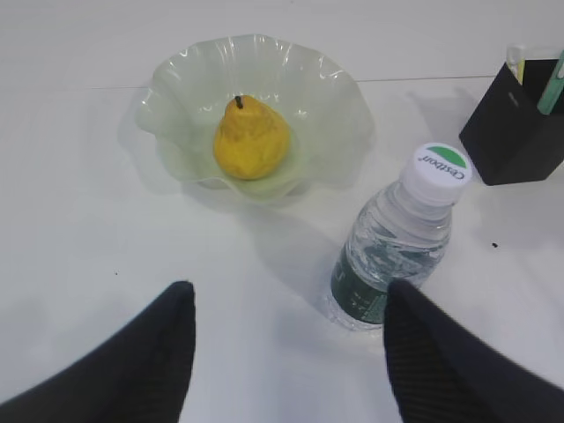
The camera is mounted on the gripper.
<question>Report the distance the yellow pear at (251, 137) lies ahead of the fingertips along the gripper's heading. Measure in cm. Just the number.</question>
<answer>26.9</answer>
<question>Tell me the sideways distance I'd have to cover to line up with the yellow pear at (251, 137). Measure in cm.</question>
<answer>left 3.1</answer>
